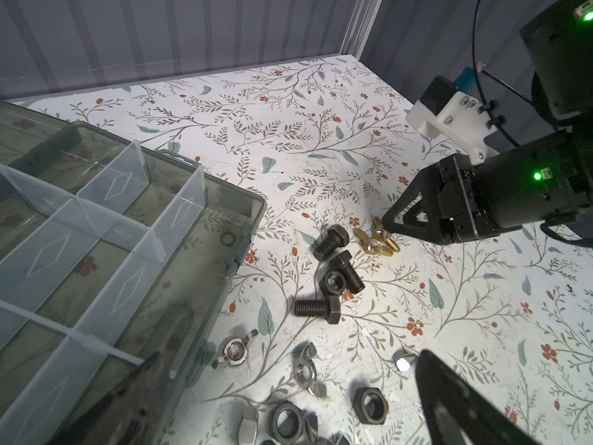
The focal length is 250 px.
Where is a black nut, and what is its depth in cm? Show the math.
Position in the image: (371, 411)
Edge pixels: (352, 405), (388, 405)
Span in the image = 388 − 352 = 36 px
Real span ≈ 2.8 cm
Distance from the camera = focal length × real span / span in the image = 250 × 2.8 / 36 = 19.4 cm
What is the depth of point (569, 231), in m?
0.401
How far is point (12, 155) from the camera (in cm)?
25.4
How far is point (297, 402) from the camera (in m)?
0.196
